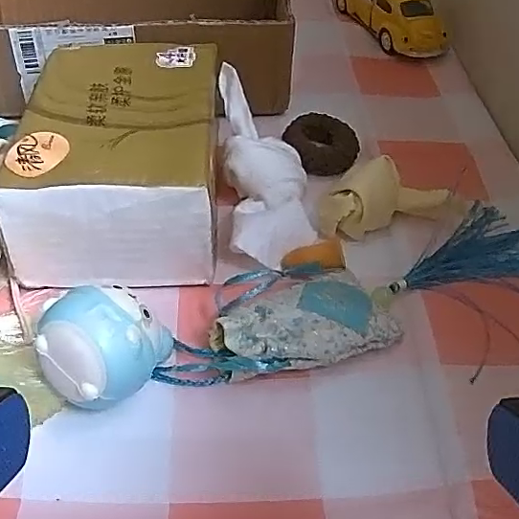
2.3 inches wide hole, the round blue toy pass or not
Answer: yes
